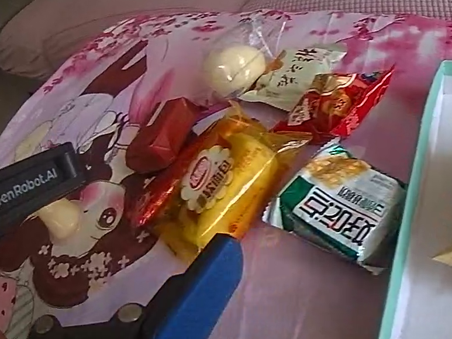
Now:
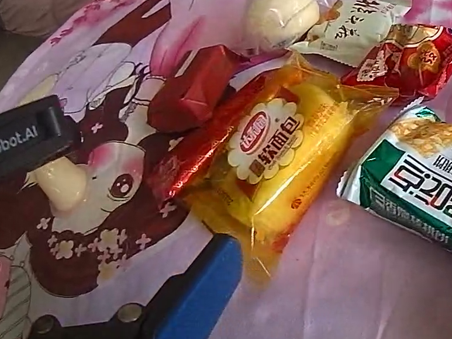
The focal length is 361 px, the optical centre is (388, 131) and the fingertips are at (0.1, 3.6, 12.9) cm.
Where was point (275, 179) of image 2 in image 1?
[214, 209]
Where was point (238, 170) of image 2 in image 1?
[189, 203]
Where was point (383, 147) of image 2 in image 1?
[297, 182]
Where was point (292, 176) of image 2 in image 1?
[227, 206]
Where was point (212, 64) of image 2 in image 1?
[176, 114]
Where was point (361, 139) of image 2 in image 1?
[284, 175]
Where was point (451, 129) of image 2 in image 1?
[355, 164]
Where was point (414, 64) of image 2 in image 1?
[327, 110]
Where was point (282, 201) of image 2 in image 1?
[220, 227]
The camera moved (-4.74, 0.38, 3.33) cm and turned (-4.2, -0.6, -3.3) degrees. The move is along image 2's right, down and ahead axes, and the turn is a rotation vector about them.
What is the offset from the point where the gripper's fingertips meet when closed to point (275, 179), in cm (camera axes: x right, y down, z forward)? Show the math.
Match in image 1: (214, 209)
Lens distortion: too large to triangulate
Depth by eye ≈ 14.8 cm
Right of the camera ≈ -4.8 cm
Down from the camera ≈ 2.1 cm
From the fingertips = (right, down, depth) − fingertips = (-4.8, 2.1, 14.8) − (0.1, 3.6, 12.9) = (-4.9, -1.5, 1.9) cm
If I closed now, would that point be between the fingertips? no
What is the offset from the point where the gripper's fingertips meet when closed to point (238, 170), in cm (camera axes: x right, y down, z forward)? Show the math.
Match in image 1: (189, 203)
Lens distortion: too large to triangulate
Depth by eye ≈ 15.4 cm
Right of the camera ≈ -6.9 cm
Down from the camera ≈ 1.8 cm
From the fingertips = (right, down, depth) − fingertips = (-6.9, 1.8, 15.4) − (0.1, 3.6, 12.9) = (-7.0, -1.8, 2.5) cm
If I closed now, would that point be between the fingertips? no
